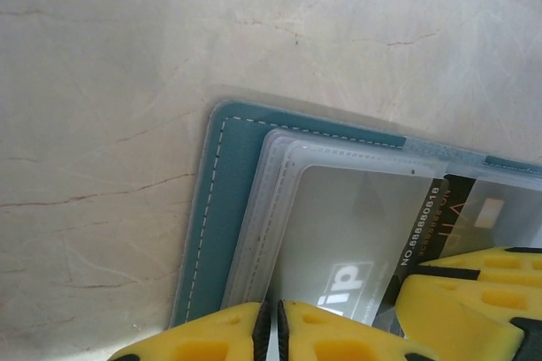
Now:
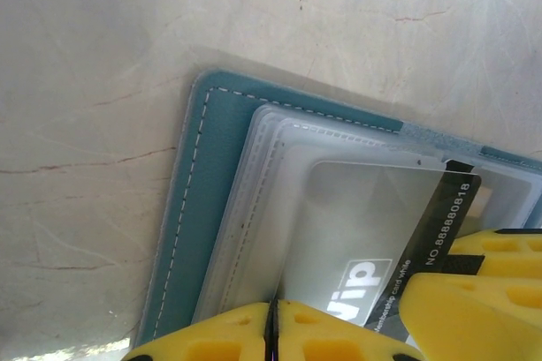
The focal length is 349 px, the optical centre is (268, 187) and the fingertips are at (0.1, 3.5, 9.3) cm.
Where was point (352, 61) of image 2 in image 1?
[348, 85]
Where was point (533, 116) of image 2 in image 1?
[534, 123]
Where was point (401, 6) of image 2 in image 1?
[392, 32]
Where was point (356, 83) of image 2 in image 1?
[353, 105]
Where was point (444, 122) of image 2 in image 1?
[443, 134]
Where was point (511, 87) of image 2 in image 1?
[508, 98]
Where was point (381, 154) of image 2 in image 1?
[381, 167]
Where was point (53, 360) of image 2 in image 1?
out of view
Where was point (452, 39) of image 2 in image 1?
[444, 57]
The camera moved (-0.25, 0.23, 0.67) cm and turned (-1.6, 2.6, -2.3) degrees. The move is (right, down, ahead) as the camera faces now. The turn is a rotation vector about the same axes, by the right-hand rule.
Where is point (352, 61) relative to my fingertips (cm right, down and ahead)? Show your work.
Match in image 1: (348, 85)
Lens distortion: small, but the point shifts too little to triangulate reliably
Estimated depth ~ 8.3 cm
Right of the camera = (x - centre x) * depth / focal length = (352 - 268) * 8.3 / 349 = 2.0 cm
Down from the camera = (y - centre y) * depth / focal length = (61 - 187) * 8.3 / 349 = -3.0 cm
Offset = (right, down, depth) - fingertips = (2.0, -3.0, 8.3) - (0.1, 3.5, 9.3) = (1.9, -6.5, -1.0) cm
Would the fingertips close on that exact spot? no
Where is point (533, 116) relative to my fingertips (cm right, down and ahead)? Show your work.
Match in image 1: (534, 123)
Lens distortion: small
Corrected for the turn = (534, 123) rotated by (1.6, -2.6, 2.3) degrees = (513, 125)
Disparity in x = 513 - 533 = -20 px
Pixels from centre = 513 - 268 = 245 px
Depth = (focal length * move right - pixels from centre * move ahead) / disparity = (349 * (-0.25) - 245 * 0.67) / (-20) = (-87.25 - 164.15) / (-20) = -251.4 / (-20) = 12.6 cm
Right of the camera = (x - centre x) * depth / focal length = (533 - 268) * 12.6 / 349 = 9.6 cm
Down from the camera = (y - centre y) * depth / focal length = (116 - 187) * 12.6 / 349 = -2.6 cm
Offset = (right, down, depth) - fingertips = (9.6, -2.6, 12.6) - (0.1, 3.5, 9.3) = (9.5, -6.1, 3.3) cm
Would the fingertips close on that exact spot? no
